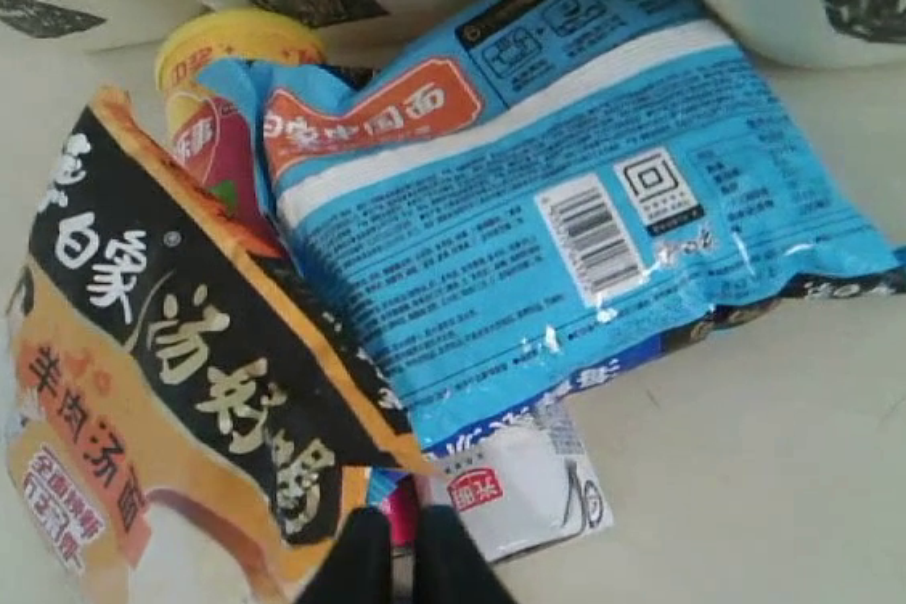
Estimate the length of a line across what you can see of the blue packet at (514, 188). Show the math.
Real size: about 13.8 cm
Edge pixels: (301, 269), (770, 92)
Size in pixels = sqrt((770 - 301)^2 + (269 - 92)^2) = 501 px
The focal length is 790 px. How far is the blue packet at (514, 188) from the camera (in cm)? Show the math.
Distance = focal length * real size / size in pixels = 790 * 13.8 / 501 = 21.8 cm
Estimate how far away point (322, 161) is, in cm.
23.2
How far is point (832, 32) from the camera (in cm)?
20.6
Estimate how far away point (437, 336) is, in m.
0.21
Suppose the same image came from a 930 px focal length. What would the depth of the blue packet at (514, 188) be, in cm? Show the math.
Distance = focal length * real size / size in pixels = 930 * 13.8 / 501 = 25.6 cm
